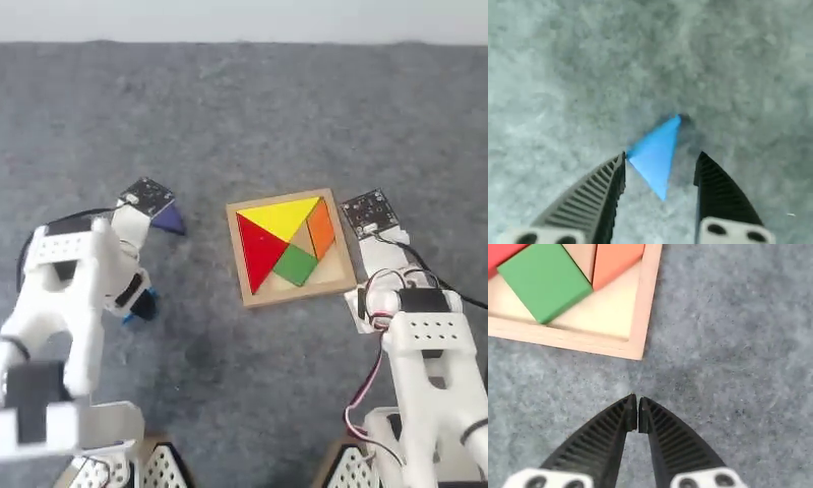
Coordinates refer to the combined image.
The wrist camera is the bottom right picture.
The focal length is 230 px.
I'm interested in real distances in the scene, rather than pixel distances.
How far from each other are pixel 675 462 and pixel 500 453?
0.389ft

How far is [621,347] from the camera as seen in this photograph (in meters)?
0.13

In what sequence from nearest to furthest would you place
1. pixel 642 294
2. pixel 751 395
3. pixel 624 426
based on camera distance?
1. pixel 624 426
2. pixel 642 294
3. pixel 751 395

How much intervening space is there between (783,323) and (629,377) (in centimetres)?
10.7

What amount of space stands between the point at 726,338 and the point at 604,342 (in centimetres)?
7.8

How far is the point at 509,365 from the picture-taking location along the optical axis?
13.6cm

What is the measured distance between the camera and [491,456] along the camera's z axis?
0.14m

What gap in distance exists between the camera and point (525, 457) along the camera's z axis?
142mm

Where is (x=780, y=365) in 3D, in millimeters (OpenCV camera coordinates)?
(84, -1, 155)

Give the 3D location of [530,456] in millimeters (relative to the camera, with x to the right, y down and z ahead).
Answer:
(-77, 56, 143)

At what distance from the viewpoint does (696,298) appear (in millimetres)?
144

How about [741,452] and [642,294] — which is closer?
[642,294]

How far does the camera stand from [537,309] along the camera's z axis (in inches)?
4.90

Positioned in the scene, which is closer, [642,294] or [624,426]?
[624,426]

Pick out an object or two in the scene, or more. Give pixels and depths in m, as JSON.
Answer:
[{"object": "green square", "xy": [544, 279], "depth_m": 0.123}, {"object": "tray", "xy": [610, 310], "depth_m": 0.137}]

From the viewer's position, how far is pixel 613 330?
0.14m

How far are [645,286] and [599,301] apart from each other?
1.13 inches

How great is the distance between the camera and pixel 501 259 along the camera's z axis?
4.74 inches
